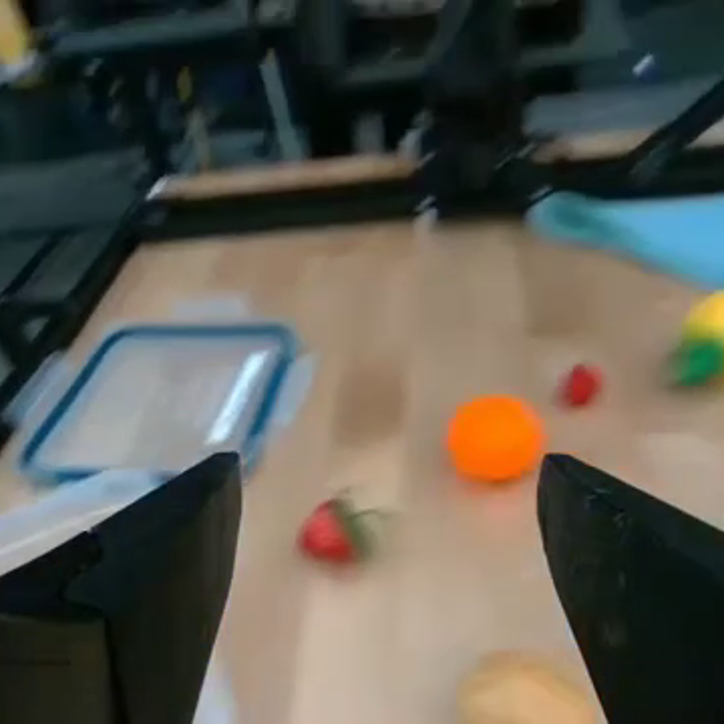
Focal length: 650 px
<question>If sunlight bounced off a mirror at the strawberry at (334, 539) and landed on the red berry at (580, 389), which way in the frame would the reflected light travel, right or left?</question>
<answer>right</answer>
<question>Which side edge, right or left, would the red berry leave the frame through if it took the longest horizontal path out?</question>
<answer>left</answer>
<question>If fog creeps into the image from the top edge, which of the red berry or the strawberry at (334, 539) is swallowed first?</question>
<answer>the red berry</answer>
